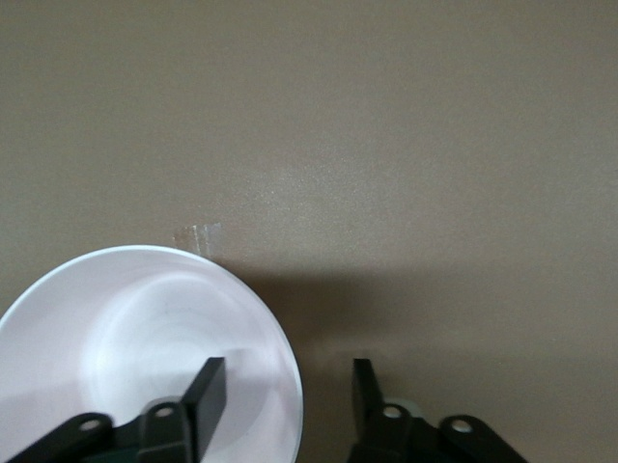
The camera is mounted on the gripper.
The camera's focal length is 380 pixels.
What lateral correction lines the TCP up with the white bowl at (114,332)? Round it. left: 0.08 meters
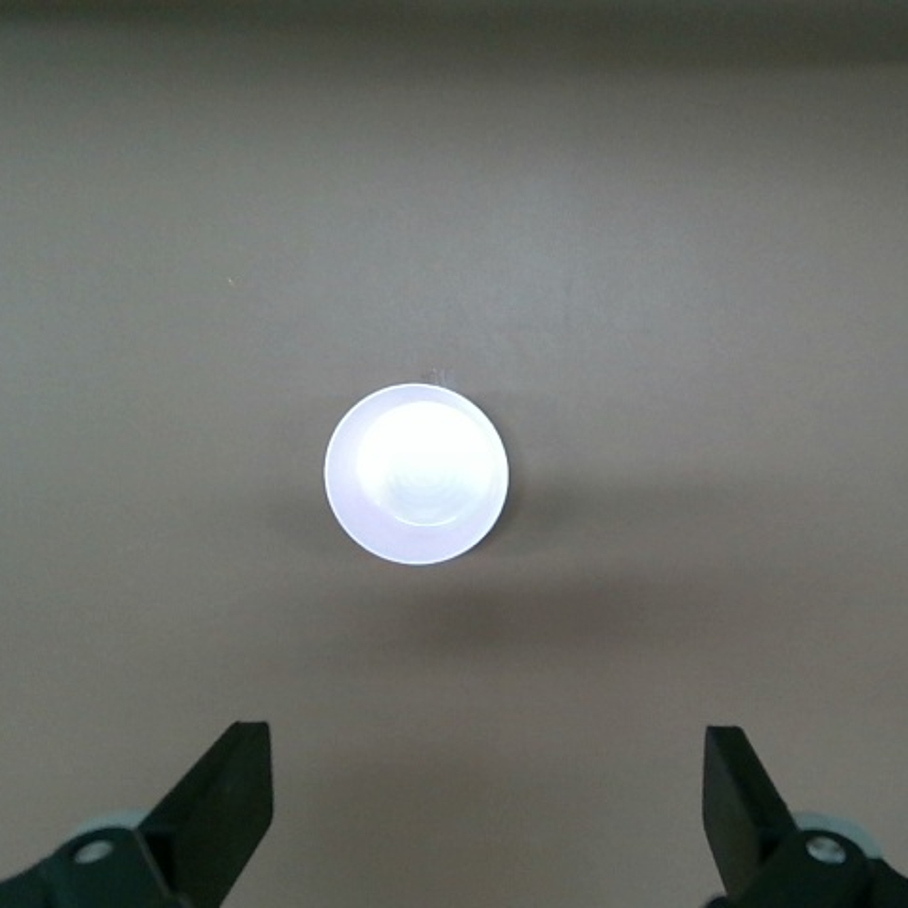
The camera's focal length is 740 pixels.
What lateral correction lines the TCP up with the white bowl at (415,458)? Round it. left: 0.08 meters
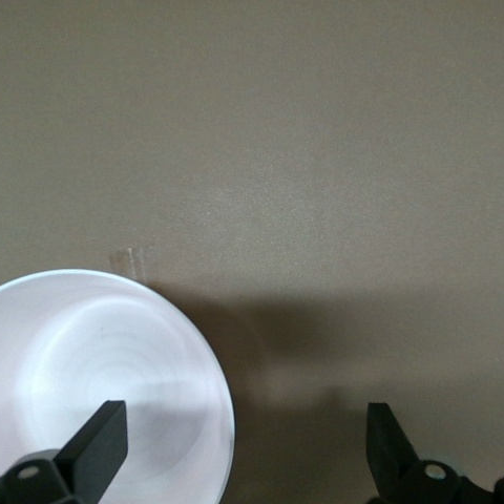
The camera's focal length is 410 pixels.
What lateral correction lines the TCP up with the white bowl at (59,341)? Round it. left: 0.09 meters
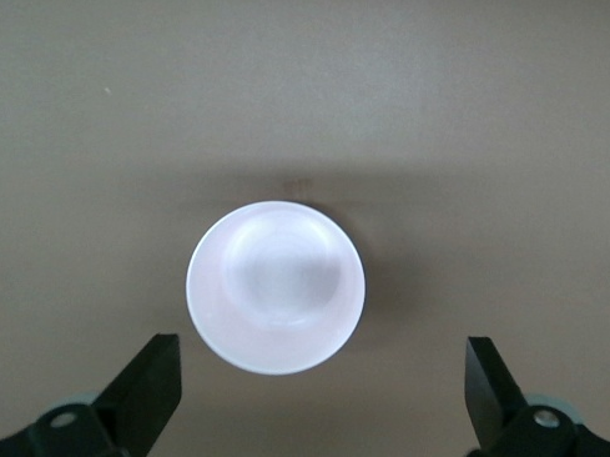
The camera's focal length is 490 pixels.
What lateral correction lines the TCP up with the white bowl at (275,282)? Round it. left: 0.05 meters
